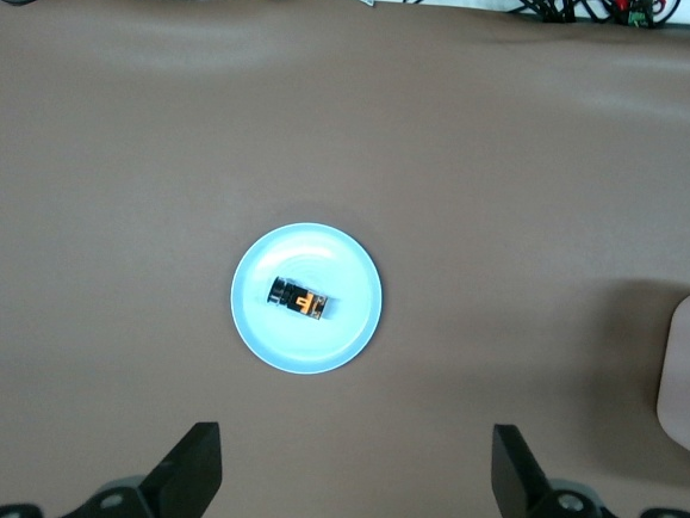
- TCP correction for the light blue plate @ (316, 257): 7.7 cm to the left / 4.7 cm up
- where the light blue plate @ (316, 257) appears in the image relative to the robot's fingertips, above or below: above
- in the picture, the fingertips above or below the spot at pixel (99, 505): above
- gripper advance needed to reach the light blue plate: 42.4 cm
